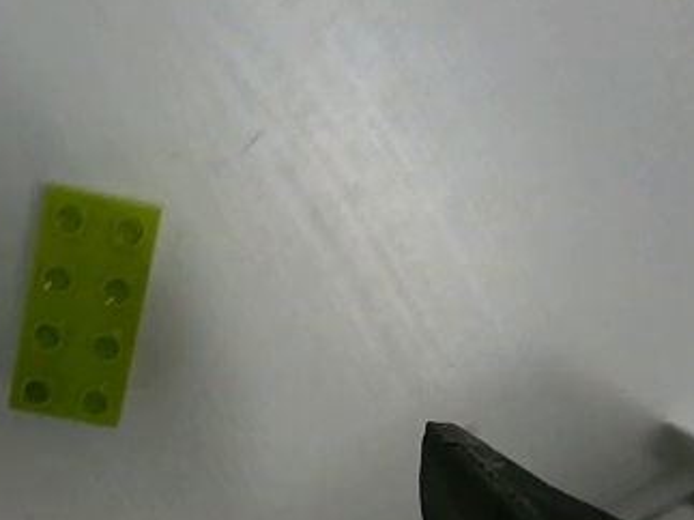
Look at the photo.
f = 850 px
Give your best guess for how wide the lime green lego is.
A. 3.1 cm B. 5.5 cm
A.
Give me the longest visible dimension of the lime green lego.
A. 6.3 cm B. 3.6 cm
A.
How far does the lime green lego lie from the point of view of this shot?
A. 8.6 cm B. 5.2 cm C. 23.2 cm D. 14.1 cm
C.
